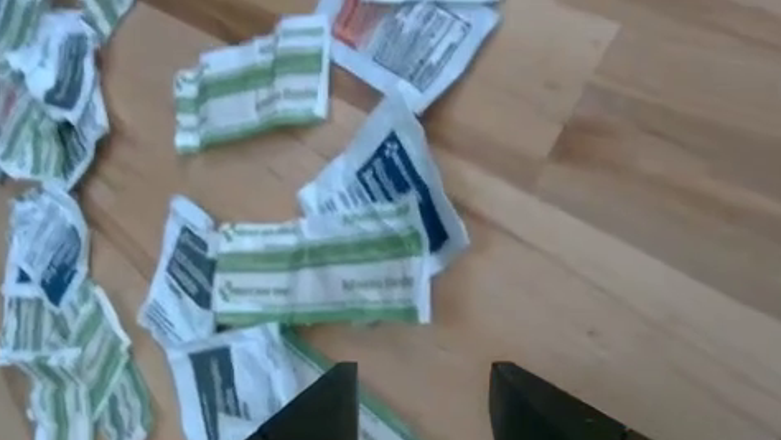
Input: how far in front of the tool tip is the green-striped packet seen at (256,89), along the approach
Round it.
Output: Estimated 10 centimetres.
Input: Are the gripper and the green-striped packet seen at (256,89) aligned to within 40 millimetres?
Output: no
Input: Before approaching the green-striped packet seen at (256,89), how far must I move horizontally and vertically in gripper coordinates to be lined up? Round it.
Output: It's 5 centimetres to the left and 6 centimetres up in the gripper's frame.
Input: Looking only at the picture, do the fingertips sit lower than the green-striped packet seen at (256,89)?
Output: Yes.
